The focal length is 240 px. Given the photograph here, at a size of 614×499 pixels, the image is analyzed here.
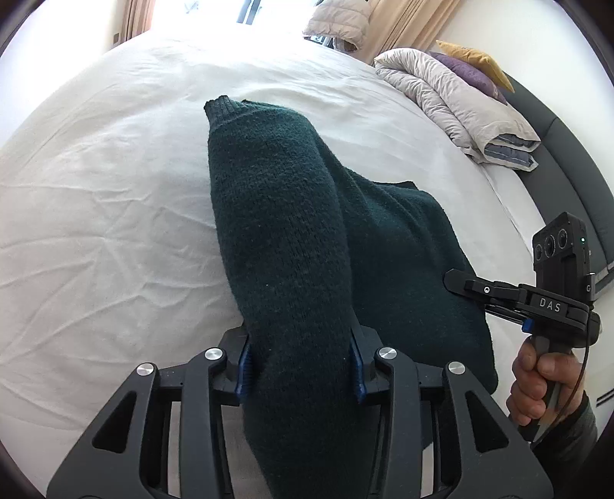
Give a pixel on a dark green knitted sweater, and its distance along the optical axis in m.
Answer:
[284, 230], 0.100 m

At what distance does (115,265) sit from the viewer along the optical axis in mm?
136

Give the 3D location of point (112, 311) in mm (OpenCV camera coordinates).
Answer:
(-129, 44, 120)

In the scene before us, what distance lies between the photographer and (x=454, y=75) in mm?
795

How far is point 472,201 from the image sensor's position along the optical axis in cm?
54.7

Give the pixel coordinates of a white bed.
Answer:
(96, 200)

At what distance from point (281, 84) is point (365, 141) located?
228 millimetres

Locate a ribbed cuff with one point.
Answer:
[219,109]

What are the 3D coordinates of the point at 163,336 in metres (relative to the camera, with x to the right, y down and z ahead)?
(-0.091, 0.060, 0.131)

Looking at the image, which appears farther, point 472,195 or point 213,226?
point 472,195

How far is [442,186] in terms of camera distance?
0.48 meters

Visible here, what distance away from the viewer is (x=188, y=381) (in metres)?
0.06

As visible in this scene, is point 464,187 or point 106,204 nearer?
point 106,204

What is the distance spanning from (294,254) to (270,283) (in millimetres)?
16

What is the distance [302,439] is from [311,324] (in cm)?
5.6

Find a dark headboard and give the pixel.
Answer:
(557,154)

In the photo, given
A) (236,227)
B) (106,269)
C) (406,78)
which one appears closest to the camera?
(236,227)

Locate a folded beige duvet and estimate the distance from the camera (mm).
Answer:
[453, 100], 829 mm

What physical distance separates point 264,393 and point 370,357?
1.81 inches

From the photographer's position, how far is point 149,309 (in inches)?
5.30

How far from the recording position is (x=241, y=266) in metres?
0.10

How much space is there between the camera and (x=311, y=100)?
43.1 centimetres
